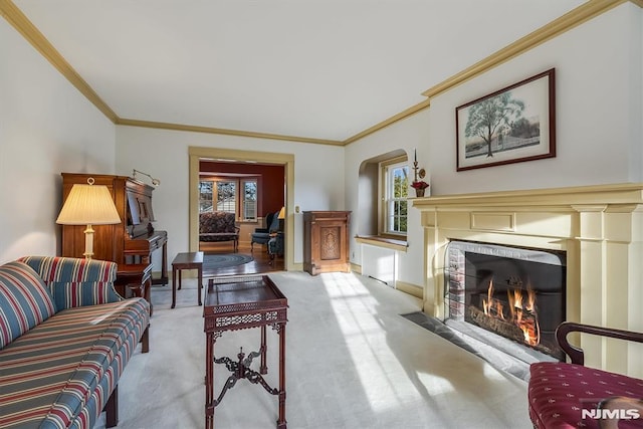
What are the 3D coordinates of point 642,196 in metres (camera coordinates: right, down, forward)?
(1.73, -0.10, 1.63)

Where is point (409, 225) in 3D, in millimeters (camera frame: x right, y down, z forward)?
(1191, 150, 4105)

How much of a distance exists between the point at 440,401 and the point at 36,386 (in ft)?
6.37

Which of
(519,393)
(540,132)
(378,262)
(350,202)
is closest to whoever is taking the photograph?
(519,393)

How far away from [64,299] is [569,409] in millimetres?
2794

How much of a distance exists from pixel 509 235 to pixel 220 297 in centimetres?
223

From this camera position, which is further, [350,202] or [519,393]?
[350,202]

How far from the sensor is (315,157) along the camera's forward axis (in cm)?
571

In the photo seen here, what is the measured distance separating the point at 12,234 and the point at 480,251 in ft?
12.2

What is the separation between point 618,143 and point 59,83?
14.5 feet

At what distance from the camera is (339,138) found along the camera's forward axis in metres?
5.55

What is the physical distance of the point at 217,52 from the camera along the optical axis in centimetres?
262

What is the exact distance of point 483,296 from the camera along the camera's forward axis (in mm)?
2764

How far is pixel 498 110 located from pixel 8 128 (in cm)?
375

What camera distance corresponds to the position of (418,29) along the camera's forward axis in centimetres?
228

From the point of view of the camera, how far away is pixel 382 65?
284 cm

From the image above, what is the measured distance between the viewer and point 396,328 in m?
2.91

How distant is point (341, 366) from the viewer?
86.4 inches

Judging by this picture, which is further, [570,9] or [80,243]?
[80,243]

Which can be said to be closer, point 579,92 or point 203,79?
point 579,92

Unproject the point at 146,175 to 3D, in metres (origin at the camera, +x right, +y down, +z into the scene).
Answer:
(-2.61, -0.58, 4.51)

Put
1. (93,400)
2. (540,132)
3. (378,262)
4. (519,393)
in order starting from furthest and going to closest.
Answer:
1. (378,262)
2. (540,132)
3. (519,393)
4. (93,400)

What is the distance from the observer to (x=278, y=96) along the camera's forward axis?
142 inches
